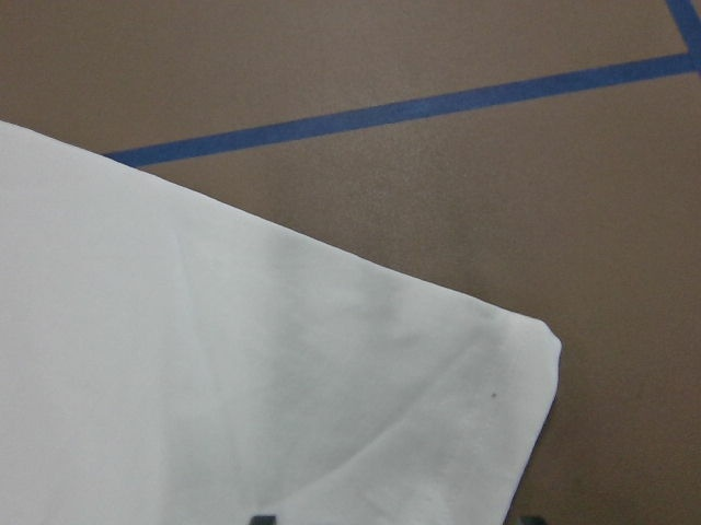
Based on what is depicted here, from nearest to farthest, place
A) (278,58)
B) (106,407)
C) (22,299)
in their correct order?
(106,407)
(22,299)
(278,58)

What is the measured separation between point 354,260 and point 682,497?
0.130 metres

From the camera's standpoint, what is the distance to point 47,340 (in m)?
0.198

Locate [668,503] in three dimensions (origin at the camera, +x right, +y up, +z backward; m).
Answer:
(0.096, -0.074, -0.153)

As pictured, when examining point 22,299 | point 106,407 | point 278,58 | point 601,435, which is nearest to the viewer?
point 601,435

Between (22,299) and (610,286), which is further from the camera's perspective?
(22,299)

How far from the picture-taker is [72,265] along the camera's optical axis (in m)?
0.209

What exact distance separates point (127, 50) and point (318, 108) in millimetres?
107

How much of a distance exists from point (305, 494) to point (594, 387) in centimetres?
10.2

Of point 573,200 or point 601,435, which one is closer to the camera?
point 601,435

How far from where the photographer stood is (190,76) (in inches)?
9.45

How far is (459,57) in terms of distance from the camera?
22.4 centimetres

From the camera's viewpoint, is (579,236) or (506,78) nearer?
(579,236)

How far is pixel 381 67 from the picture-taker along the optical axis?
0.227 metres

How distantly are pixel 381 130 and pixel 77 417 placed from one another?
6.40 inches

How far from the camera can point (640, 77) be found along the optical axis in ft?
0.683

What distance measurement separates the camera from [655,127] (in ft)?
0.653

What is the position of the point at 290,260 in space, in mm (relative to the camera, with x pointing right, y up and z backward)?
(-24, 0, -197)

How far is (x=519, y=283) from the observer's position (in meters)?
0.183

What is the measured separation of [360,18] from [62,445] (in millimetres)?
220

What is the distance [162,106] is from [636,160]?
20.4cm

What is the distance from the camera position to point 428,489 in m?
0.161

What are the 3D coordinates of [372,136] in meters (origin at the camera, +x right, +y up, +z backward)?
(0.009, 0.053, -0.214)
